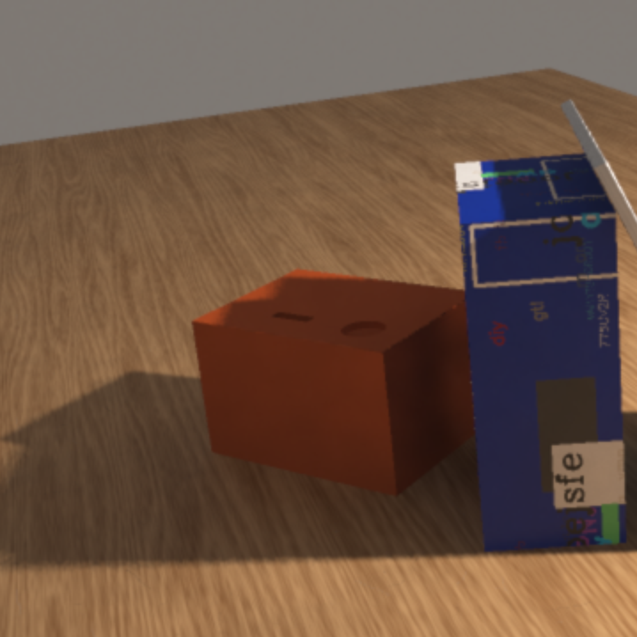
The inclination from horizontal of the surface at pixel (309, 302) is 0 deg.
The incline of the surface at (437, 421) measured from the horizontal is 90 deg.
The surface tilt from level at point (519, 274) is 90 deg.
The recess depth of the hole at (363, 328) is 4 millimeters.
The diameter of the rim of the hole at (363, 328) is 21 millimeters.
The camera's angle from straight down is 70 deg.
